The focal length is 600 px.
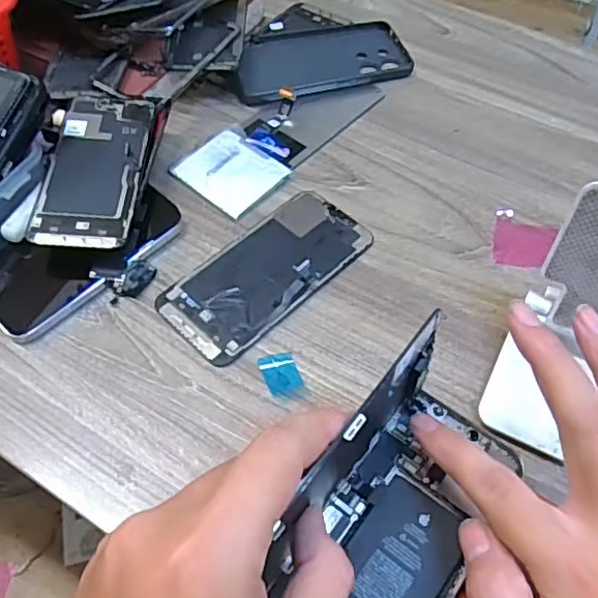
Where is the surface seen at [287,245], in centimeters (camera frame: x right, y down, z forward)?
(-0.9, -4.0, 44.3)

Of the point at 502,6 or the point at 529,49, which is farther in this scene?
the point at 502,6

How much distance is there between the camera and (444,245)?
445mm

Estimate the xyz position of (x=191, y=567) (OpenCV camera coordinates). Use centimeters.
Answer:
(-3.1, 7.7, 17.0)

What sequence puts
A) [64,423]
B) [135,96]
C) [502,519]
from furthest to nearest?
[135,96], [64,423], [502,519]

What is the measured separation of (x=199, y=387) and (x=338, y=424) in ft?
0.55

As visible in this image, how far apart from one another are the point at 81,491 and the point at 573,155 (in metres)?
0.45

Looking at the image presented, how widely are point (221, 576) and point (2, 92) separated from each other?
369 millimetres

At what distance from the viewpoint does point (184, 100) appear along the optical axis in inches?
21.01

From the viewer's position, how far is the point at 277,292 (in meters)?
0.42

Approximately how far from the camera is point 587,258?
338 mm

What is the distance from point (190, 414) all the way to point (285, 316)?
91mm

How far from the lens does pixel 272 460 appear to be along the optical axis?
199 mm

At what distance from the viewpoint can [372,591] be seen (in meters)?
0.27

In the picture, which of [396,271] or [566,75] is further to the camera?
[566,75]

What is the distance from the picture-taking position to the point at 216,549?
0.571 ft

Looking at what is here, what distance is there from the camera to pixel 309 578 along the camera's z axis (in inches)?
8.31

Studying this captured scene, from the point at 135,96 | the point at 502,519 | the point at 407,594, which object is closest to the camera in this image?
the point at 502,519

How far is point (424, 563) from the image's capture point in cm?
27.8

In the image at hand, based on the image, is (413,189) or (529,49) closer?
(413,189)

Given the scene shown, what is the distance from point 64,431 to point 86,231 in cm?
13.4

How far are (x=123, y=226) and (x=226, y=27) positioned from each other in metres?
0.25

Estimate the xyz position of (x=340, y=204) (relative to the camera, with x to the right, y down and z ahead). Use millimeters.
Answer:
(33, -74, 466)
